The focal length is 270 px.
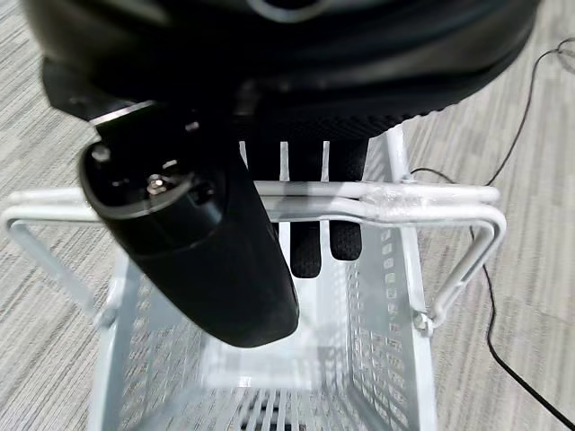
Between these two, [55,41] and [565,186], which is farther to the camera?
[565,186]

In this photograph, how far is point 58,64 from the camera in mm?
47

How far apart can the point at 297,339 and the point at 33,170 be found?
2.840ft

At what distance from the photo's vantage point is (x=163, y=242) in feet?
0.181

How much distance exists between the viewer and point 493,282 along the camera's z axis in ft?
2.265

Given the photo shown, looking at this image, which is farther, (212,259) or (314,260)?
(314,260)

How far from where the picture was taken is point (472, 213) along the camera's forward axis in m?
0.100

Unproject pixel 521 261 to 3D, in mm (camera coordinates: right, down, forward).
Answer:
(621, 102, 717)

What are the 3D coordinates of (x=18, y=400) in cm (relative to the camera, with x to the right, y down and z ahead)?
(-55.3, 36.7, 54.5)

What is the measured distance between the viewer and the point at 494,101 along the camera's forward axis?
939 millimetres

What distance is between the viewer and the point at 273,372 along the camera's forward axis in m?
0.405

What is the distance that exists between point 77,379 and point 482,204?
2.514 feet

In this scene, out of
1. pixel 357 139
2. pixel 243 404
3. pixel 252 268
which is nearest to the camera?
pixel 252 268

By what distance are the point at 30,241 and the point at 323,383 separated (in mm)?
384

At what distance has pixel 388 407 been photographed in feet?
0.829

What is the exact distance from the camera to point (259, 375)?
1.309 feet

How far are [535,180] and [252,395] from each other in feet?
3.263
